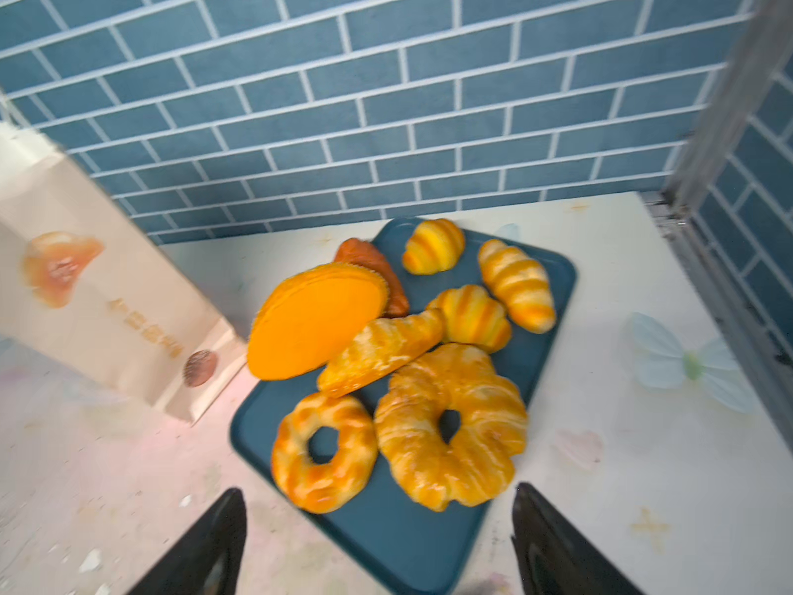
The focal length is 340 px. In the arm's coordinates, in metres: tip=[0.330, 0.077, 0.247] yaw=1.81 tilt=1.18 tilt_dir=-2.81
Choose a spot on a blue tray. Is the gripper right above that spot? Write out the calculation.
Blue tray: at (409, 544)
Spot straight below the gripper: (434, 576)
Error right in the picture ~ -0.019 m
Error up in the picture ~ 0.021 m
Picture right, in the arm's axes = (cos(yaw), sin(yaw)) = (cos(1.81), sin(1.81)) = (-0.237, 0.972)
Picture up, in the arm's axes = (-sin(yaw), cos(yaw)) = (-0.972, -0.237)
Move = error right * picture right + error up * picture up = -0.019 * (-0.237, 0.972) + 0.021 * (-0.972, -0.237) = (-0.016, -0.023) m
New position = tip + move = (0.330, 0.077) + (-0.016, -0.023) = (0.314, 0.054) m
Distance to move = sqrt((-0.016)**2 + (-0.023)**2) = 0.028 m
Lined up (within 0.02 m)? 0.028 >= 0.02, so no
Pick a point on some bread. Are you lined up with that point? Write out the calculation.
Bread: at (465, 469)
Spot straight below the gripper: (434, 576)
Error right in the picture ~ 0.036 m
Error up in the picture ~ 0.061 m
Picture right, in the arm's axes = (cos(yaw), sin(yaw)) = (cos(1.81), sin(1.81)) = (-0.237, 0.972)
Picture up, in the arm's axes = (-sin(yaw), cos(yaw)) = (-0.972, -0.237)
Move = error right * picture right + error up * picture up = 0.036 * (-0.237, 0.972) + 0.061 * (-0.972, -0.237) = (-0.068, 0.021) m
New position = tip + move = (0.330, 0.077) + (-0.068, 0.021) = (0.262, 0.098) m
Distance to move = sqrt((-0.068)**2 + 0.021**2) = 0.071 m
Lined up (within 0.02 m)? 0.071 >= 0.02, so no
